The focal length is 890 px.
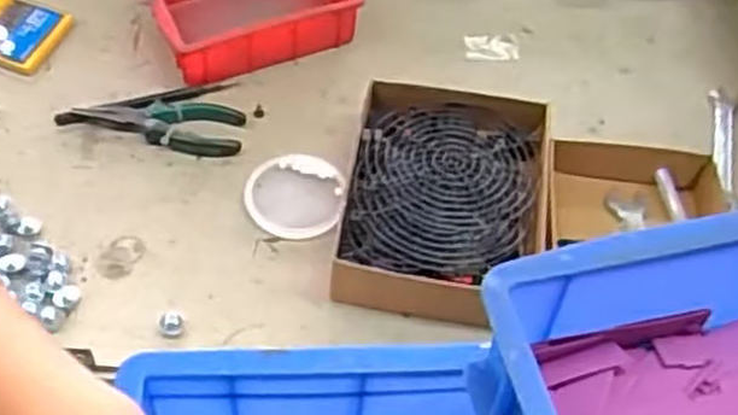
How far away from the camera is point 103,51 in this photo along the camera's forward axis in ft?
2.884

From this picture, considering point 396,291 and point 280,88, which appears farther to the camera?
point 280,88

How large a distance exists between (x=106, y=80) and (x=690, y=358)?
0.612 m

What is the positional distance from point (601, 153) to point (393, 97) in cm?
18.9

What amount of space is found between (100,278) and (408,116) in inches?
11.92

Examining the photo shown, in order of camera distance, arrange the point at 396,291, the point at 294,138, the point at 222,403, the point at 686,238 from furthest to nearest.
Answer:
the point at 294,138 > the point at 396,291 > the point at 222,403 > the point at 686,238

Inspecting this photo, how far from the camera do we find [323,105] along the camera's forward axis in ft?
2.803

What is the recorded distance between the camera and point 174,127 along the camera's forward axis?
2.698 ft

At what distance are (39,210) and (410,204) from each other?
1.056 ft

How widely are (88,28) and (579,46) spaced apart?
0.505 meters

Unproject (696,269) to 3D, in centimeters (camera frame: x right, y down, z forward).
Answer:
(14.5, 2.8, 41.2)

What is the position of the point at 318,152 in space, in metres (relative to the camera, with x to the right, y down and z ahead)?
(-0.046, -0.050, 0.818)

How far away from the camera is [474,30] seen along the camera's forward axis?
0.933 m

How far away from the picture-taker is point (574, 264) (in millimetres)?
391

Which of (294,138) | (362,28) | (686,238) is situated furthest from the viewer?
(362,28)

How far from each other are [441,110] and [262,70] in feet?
0.627

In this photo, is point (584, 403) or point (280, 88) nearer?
point (584, 403)

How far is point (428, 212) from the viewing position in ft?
2.408

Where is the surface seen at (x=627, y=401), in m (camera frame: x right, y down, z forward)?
(0.117, 0.088, 0.417)

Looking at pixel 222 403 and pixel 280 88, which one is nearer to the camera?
pixel 222 403

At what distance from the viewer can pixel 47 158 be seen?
31.41 inches

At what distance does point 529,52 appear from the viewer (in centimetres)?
93.0

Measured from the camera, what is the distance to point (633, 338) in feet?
1.456
